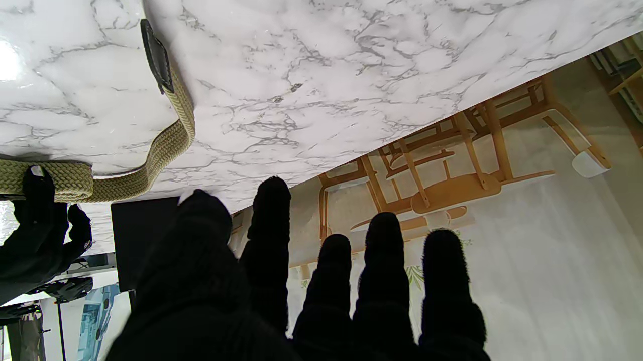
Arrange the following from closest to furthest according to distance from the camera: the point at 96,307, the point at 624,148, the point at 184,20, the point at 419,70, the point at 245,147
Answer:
the point at 184,20, the point at 419,70, the point at 245,147, the point at 624,148, the point at 96,307

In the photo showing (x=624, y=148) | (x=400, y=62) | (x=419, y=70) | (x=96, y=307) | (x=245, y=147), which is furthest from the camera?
(x=96, y=307)

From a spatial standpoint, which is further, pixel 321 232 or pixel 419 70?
pixel 321 232

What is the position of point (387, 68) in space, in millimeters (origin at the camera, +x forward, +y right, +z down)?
(271, 71, -122)

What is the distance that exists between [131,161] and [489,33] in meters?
0.41

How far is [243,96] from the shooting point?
259mm

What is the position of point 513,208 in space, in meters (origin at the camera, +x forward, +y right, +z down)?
(0.543, 0.393, 0.033)

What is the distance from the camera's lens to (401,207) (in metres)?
0.64

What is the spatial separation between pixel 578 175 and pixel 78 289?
200.5 centimetres

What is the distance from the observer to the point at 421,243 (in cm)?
60.8

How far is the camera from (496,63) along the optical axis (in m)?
0.31

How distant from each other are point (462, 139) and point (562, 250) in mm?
279

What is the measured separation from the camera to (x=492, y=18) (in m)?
0.23

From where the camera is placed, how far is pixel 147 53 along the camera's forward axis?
0.17 meters

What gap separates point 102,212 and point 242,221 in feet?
1.53

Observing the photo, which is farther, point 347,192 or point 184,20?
point 347,192

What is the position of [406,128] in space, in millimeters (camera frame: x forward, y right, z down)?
(445, 148, -103)

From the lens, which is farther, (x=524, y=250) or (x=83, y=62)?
(x=524, y=250)

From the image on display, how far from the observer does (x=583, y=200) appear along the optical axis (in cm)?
49.8

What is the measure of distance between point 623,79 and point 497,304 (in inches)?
19.06

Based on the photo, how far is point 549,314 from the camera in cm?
48.4

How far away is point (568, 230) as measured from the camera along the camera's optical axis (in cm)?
49.8

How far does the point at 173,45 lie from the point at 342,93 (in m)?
0.17
